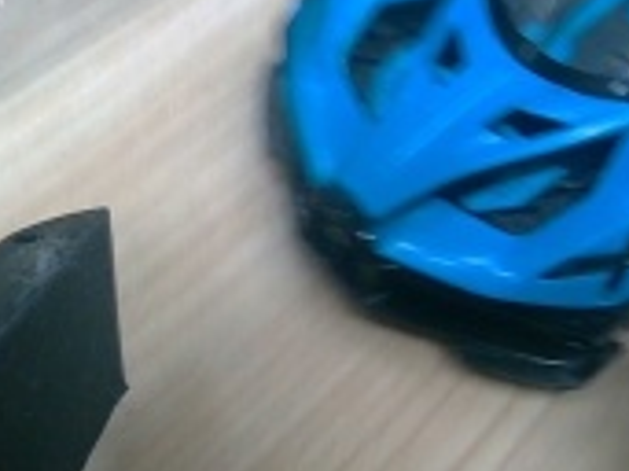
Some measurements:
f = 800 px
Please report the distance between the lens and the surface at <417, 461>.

roughly 105 millimeters

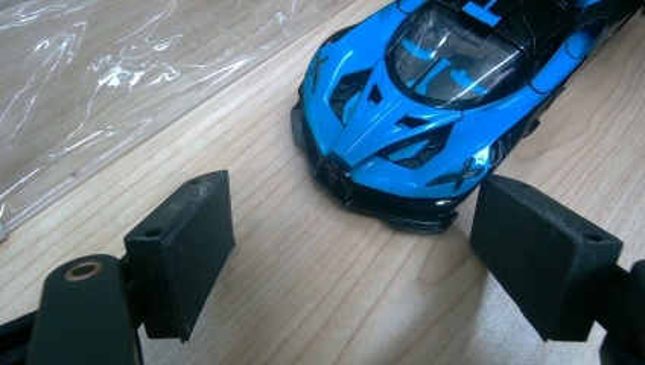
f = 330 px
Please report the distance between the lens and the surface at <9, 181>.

roughly 114 millimeters

